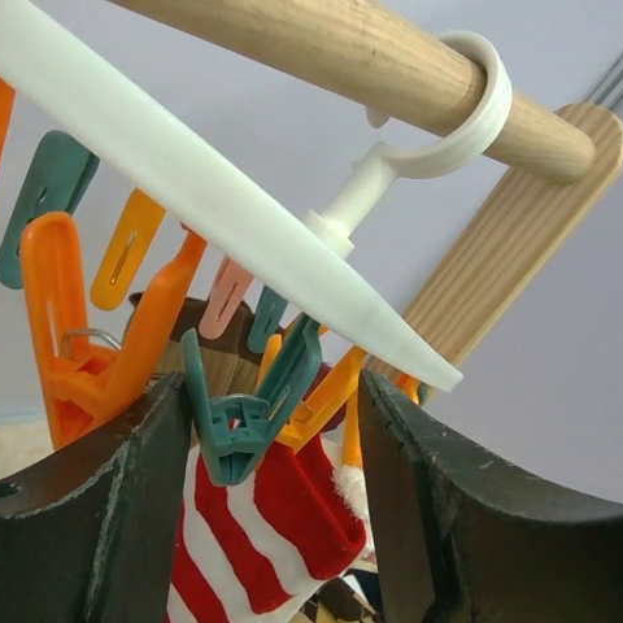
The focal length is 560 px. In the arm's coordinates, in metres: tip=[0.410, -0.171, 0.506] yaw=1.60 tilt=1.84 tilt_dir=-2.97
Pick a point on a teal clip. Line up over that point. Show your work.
Teal clip: pixel (239, 421)
Where the gripper would land: (273, 384)
Gap right in the picture ≈ -0.005 m
Gap up in the picture ≈ -0.008 m
Picture right, in the arm's axes = (cos(yaw), sin(yaw)) = (cos(1.60), sin(1.60)) = (-0.029, 1.000)
Picture up, in the arm's axes = (-sin(yaw), cos(yaw)) = (-1.000, -0.029)
Move = gap right × picture right + gap up × picture up = -0.005 × (-0.029, 1.000) + (-0.008) × (-1.000, -0.029) = (0.008, -0.005) m
New position = tip + move = (0.410, -0.171) + (0.008, -0.005) = (0.418, -0.176) m
Length of the move = √(0.008² + (-0.005)²) = 0.009 m
Already lined up (within 0.02 m)? 0.009 < 0.02, so yes
